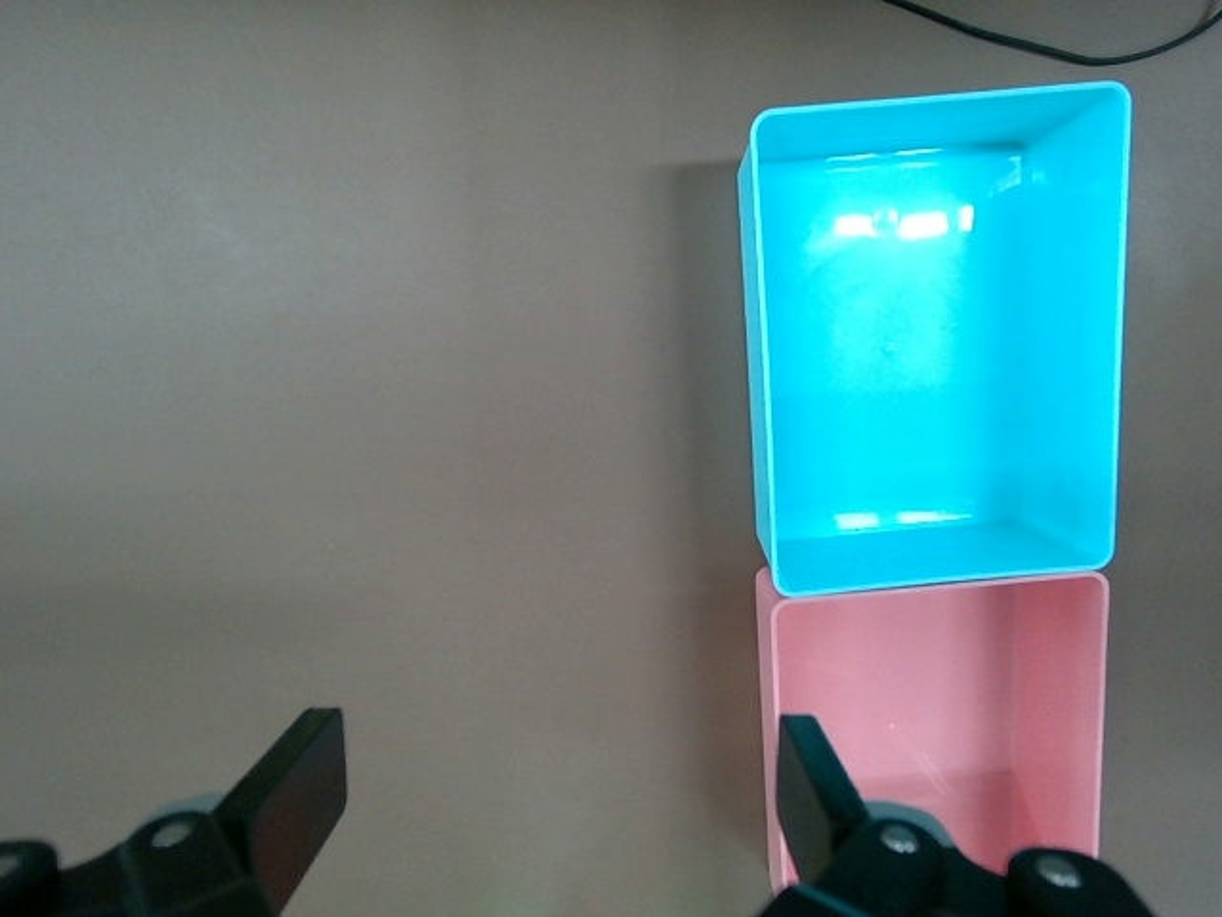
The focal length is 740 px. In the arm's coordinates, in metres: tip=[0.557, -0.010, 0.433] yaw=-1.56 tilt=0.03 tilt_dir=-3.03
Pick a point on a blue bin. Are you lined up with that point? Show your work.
Blue bin: pixel (764, 344)
Where the gripper would land: (595, 457)
Offset right in the picture ≈ 0.115 m
Offset up in the picture ≈ 0.087 m
Picture right, in the arm's axes = (cos(yaw), sin(yaw)) = (cos(-1.56), sin(-1.56)) = (0.011, -1.000)
Picture up, in the arm's axes = (-sin(yaw), cos(yaw)) = (1.000, 0.011)
Move = offset right · picture right + offset up · picture up = 0.115 · (0.011, -1.000) + 0.087 · (1.000, 0.011) = (0.088, -0.114) m
Goal = tip + move = (0.557, -0.010) + (0.088, -0.114) = (0.645, -0.124) m
Length of the move = √(0.088² + (-0.114)²) = 0.144 m
Lined up (within 0.02 m)? 0.144 ≥ 0.02, so no
